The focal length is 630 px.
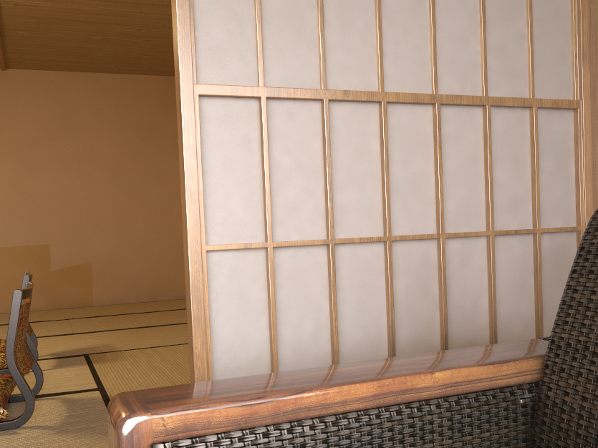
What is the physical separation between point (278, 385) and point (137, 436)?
20cm

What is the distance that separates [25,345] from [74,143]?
175 inches

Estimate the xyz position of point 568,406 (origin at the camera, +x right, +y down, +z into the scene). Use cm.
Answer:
(36, 25, 86)

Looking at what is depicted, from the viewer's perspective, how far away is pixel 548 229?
1.50 m

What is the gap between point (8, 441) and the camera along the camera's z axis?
2.25 m

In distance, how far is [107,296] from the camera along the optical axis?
22.3 ft

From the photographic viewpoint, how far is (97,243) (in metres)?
6.77

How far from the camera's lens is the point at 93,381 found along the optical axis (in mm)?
3173

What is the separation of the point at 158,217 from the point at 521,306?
4.72m

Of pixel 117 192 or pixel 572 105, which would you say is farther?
pixel 117 192

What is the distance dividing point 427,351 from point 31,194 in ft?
17.0

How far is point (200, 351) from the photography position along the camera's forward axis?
117cm

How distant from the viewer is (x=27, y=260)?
6498mm

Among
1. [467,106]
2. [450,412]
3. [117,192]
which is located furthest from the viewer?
[117,192]

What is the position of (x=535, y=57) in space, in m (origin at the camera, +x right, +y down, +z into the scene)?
(1.24, -0.87, 3.43)

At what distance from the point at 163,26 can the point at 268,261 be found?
468 centimetres

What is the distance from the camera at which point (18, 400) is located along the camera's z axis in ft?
9.24

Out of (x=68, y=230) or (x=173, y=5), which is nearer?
(x=173, y=5)

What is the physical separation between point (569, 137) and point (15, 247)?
210 inches

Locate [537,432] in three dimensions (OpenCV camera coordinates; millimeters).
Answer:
(339, 297, 900)

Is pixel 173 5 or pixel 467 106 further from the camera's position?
pixel 467 106

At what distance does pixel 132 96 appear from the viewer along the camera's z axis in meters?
6.97

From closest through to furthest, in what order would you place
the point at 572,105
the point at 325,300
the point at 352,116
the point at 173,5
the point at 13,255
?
1. the point at 173,5
2. the point at 572,105
3. the point at 325,300
4. the point at 352,116
5. the point at 13,255
